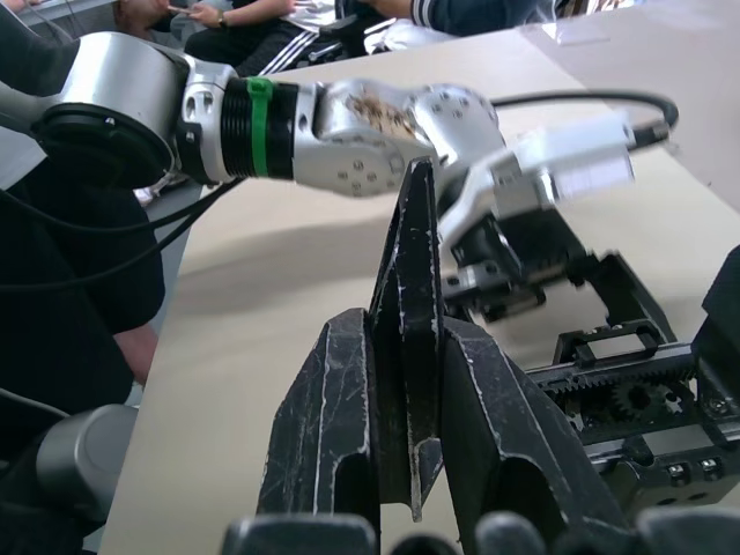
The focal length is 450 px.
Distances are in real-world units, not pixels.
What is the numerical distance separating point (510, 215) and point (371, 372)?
0.16 meters

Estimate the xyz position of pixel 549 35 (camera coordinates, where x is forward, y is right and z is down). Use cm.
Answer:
(57.4, 23.0, -31.1)

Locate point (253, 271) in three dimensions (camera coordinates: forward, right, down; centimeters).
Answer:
(32.2, -8.3, -0.4)

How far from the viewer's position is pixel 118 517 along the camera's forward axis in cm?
20.7

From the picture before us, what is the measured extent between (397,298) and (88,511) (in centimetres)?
34.3

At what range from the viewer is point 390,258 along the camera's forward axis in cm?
8.9

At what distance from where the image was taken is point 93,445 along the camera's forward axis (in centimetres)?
32.4

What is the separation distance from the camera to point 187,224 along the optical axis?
1.089 ft

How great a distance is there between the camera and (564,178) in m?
0.17

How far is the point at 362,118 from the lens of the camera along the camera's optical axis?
0.839 ft

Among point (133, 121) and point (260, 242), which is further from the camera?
point (260, 242)

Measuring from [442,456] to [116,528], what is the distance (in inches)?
7.45

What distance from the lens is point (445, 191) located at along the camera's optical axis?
0.26m

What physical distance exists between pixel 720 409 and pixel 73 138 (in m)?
0.29

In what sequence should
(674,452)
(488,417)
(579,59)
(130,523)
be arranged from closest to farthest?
(488,417) → (674,452) → (130,523) → (579,59)

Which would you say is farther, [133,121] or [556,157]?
[133,121]

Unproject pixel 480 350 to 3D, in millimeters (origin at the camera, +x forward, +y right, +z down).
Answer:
(76, 18, 12)

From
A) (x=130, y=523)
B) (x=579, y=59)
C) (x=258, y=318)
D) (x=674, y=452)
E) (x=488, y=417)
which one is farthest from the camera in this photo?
(x=579, y=59)

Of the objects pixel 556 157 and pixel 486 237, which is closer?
pixel 556 157

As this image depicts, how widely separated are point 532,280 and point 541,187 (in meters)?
0.05

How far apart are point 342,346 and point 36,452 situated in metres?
0.37

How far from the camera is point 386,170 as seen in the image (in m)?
0.27

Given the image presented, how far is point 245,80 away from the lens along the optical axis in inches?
10.01
